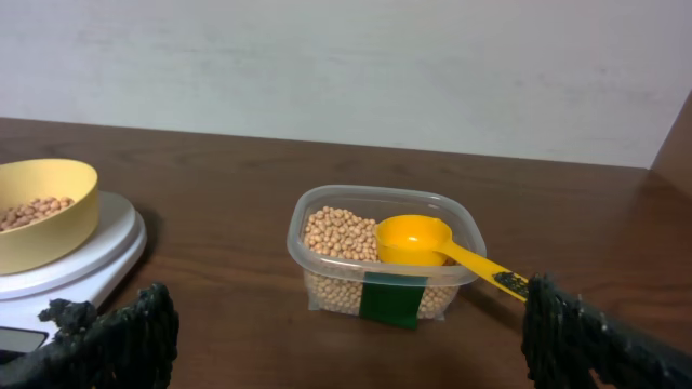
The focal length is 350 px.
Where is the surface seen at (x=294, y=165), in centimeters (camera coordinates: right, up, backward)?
(-7.3, 4.1, -53.6)

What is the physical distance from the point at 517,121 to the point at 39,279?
65.7cm

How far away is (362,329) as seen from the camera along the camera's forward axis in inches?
11.38

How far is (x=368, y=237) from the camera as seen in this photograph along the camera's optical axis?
314mm

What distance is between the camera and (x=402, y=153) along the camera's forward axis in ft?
1.984

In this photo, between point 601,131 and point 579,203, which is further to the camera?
point 601,131

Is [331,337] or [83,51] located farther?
[83,51]

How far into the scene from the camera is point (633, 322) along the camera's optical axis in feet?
1.019

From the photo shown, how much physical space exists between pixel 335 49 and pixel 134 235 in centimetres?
38.9

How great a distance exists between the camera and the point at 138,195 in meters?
0.440

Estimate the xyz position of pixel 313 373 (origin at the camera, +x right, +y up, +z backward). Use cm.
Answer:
(-2.2, -13.1, -25.3)

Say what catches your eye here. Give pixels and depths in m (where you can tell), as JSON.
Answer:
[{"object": "pale wall", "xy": [346, 65], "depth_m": 0.559}, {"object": "clear container", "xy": [378, 265]}, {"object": "yellow scoop", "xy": [416, 240], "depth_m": 0.298}]

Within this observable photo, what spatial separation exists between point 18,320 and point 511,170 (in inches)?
24.46

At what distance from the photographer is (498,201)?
1.589 feet

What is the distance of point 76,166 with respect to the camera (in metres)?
0.319

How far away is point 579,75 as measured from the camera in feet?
1.842

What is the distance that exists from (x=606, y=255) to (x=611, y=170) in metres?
0.289

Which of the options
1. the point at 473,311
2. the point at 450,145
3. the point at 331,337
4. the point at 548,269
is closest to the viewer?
the point at 331,337
